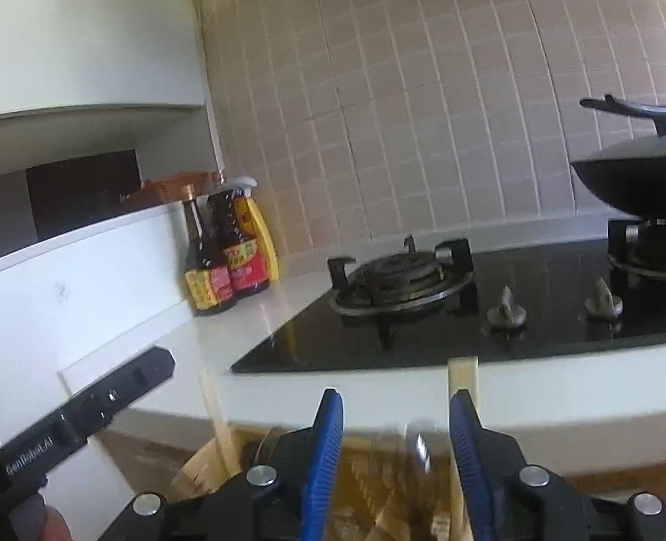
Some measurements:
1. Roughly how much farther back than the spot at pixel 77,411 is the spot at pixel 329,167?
74.0 cm
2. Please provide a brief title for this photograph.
Robot Gripper in a Kitchen
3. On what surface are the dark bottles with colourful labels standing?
The bottles are standing on a white countertop.
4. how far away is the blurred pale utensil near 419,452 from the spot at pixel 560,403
12.5 cm
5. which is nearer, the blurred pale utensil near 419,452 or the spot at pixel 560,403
the blurred pale utensil near 419,452
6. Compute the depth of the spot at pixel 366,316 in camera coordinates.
50.6 cm
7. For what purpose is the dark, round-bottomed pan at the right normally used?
Cooking or frying food
